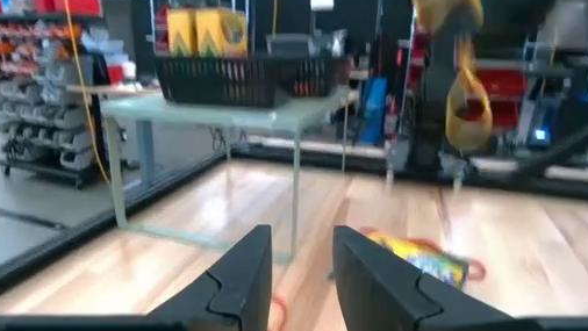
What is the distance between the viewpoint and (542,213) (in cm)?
55.1

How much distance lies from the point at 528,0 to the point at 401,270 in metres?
0.30

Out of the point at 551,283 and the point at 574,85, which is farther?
the point at 574,85

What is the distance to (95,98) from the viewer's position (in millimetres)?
2562

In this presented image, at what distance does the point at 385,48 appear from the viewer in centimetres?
361.2

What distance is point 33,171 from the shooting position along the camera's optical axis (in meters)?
2.72

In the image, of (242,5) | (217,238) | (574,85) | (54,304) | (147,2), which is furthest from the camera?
(147,2)

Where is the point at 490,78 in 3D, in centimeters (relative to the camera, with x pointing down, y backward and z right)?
(-79.1, -355.8, 178.8)

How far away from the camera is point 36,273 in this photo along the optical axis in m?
0.35

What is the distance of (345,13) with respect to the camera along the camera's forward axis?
3.66 metres

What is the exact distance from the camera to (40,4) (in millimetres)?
2386

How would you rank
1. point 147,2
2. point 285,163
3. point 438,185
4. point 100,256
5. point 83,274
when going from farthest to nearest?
1. point 147,2
2. point 285,163
3. point 438,185
4. point 100,256
5. point 83,274

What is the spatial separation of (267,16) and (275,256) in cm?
396.1

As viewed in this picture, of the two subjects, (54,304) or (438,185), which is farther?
(438,185)

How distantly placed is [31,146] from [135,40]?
2.45m

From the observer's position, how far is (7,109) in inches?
104.97

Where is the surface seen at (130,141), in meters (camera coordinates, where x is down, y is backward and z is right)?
(-0.223, -3.358, -1.496)

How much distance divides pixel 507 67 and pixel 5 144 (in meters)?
4.29

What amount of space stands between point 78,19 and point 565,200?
270.9 cm

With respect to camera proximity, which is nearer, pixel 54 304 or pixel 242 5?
pixel 54 304

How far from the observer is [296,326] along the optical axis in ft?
0.99

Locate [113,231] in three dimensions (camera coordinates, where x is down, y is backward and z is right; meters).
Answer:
(0.081, -0.442, -0.221)
